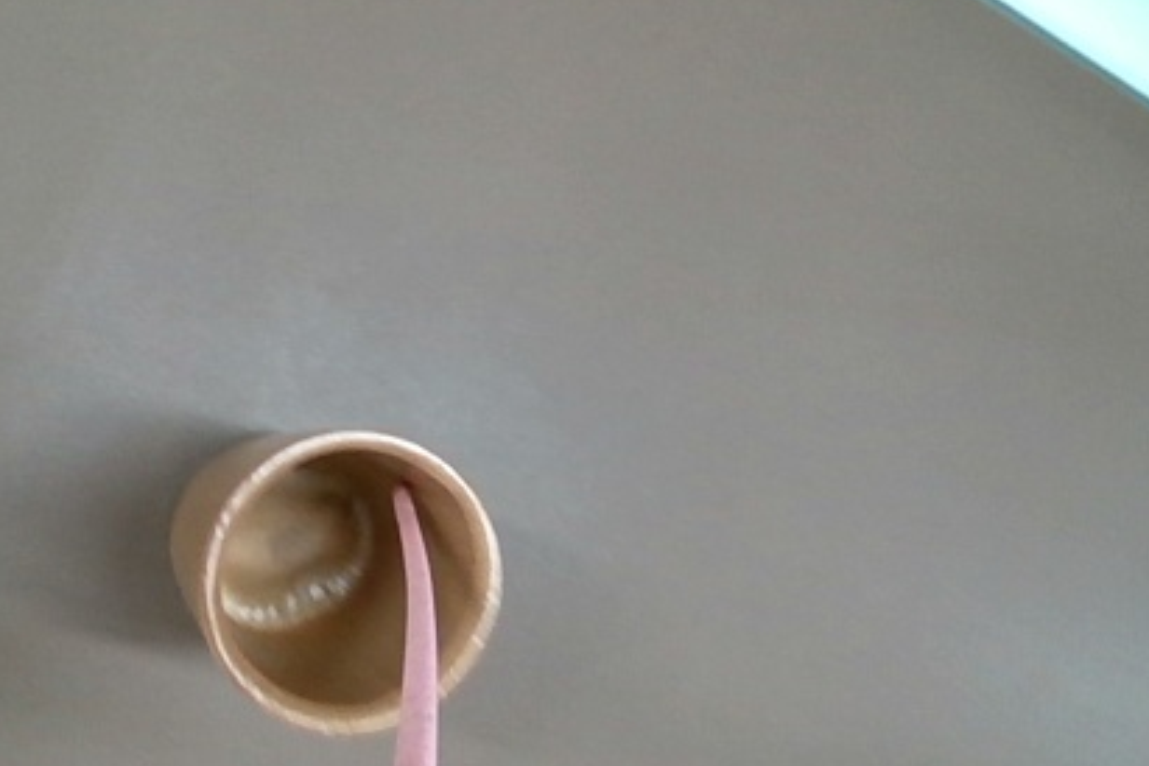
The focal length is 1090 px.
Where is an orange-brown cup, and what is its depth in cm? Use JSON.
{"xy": [286, 557], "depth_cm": 37.7}
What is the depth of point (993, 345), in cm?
49.4
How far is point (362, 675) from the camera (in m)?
0.316
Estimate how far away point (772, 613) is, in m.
0.461
